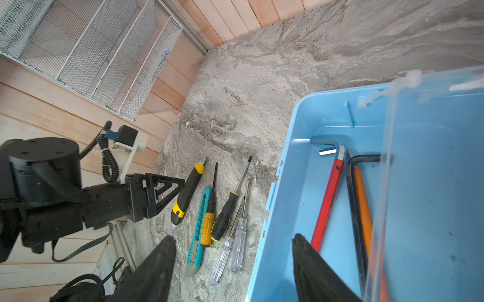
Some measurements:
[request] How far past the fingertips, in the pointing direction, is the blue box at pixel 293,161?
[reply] Roughly 12.8 cm ahead of the tips.
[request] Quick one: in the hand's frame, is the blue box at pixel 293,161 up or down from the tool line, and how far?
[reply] Move 2.7 cm down.
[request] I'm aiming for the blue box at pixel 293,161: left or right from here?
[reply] The answer is right.
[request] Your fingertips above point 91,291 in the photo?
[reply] Yes.
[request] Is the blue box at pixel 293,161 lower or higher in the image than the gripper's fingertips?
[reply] The blue box at pixel 293,161 is higher in the image.
